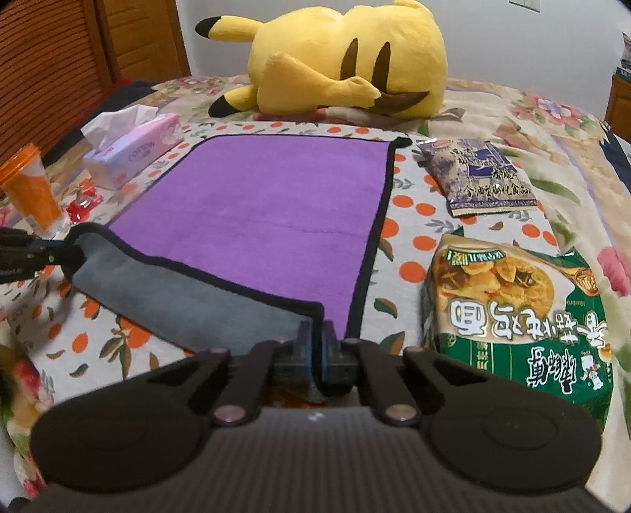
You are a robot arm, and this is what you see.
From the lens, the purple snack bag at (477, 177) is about 25.8 centimeters away.
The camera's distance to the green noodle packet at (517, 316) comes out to 13.6 centimeters.
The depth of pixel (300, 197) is 28.5 centimeters.
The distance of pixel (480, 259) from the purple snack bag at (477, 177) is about 14.1 centimeters.
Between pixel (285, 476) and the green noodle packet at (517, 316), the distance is 15.5 centimeters.
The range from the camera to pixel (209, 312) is 18.0 centimeters.
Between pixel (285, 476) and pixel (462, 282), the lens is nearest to pixel (285, 476).
